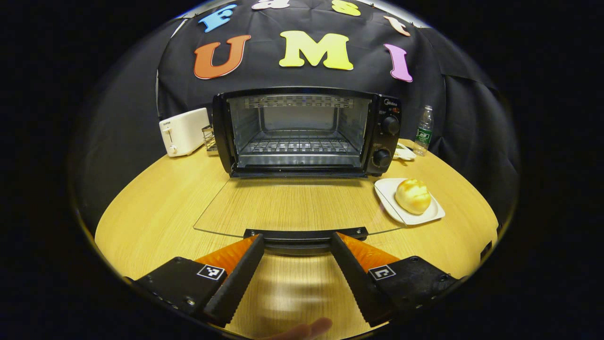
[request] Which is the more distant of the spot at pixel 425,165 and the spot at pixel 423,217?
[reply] the spot at pixel 425,165
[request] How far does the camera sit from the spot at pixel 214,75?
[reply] 458 millimeters
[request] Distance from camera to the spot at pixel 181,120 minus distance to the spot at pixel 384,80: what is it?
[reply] -169 millimeters
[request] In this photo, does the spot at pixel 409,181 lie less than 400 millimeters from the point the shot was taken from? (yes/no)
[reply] yes
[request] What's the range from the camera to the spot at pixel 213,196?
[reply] 242 millimeters
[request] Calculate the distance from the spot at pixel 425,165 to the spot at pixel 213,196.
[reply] 556 millimeters
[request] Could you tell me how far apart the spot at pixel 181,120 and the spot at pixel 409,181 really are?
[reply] 600 millimeters
